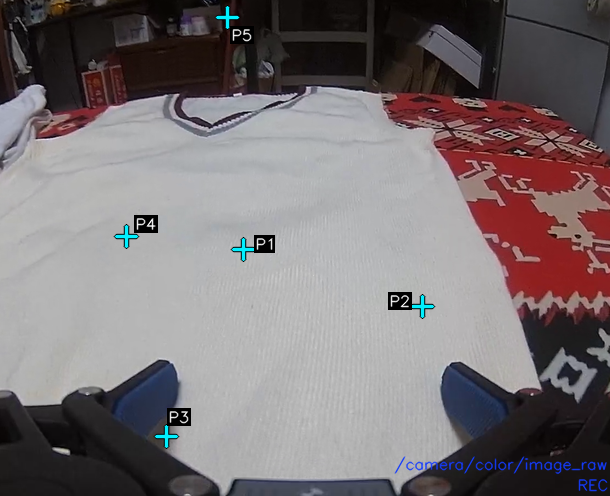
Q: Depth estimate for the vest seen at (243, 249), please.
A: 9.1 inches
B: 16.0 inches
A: A
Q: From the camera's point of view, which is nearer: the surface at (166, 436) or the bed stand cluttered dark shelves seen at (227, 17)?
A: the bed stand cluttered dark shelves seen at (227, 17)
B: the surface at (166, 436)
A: B
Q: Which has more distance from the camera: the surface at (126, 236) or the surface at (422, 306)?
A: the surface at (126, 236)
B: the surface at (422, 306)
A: A
